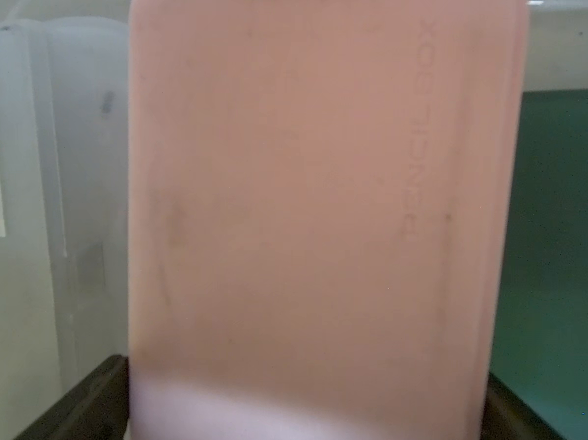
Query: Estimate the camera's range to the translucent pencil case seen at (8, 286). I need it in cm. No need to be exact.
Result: 12cm
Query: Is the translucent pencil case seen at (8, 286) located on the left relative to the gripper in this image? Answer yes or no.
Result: yes
